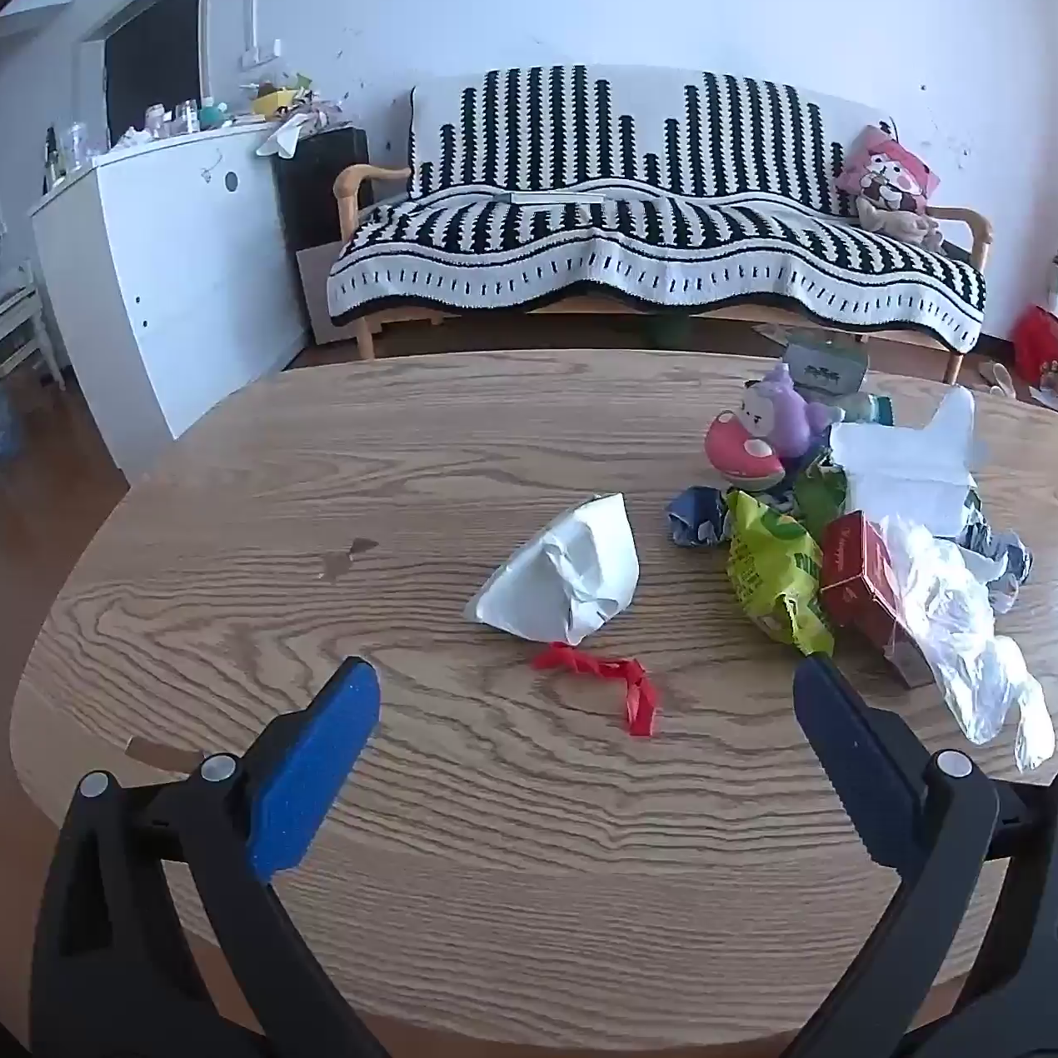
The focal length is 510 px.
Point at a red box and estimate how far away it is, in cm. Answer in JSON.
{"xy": [863, 576], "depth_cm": 20.2}
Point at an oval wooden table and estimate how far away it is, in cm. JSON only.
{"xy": [430, 817], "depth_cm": 18.6}
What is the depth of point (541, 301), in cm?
104.4
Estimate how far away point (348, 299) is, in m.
1.042
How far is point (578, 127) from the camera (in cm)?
121.9
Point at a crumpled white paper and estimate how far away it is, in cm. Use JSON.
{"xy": [563, 576], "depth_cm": 22.5}
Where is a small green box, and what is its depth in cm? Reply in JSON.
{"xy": [820, 361], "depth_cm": 28.9}
